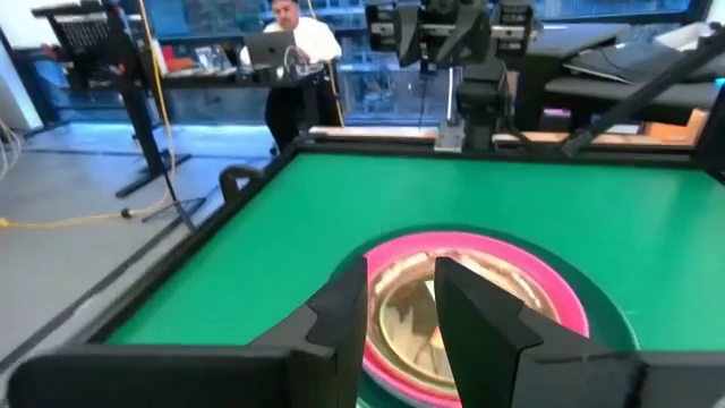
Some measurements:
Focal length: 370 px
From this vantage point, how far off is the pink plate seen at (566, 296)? 30.3 cm from the camera.
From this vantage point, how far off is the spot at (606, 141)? 68.7 cm from the camera.
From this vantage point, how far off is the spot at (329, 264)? 44.1 cm from the camera.
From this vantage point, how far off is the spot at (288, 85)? 193.7 cm from the camera.
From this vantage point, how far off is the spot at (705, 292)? 36.7 cm from the camera.
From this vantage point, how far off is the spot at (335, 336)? 6.1 cm from the camera.
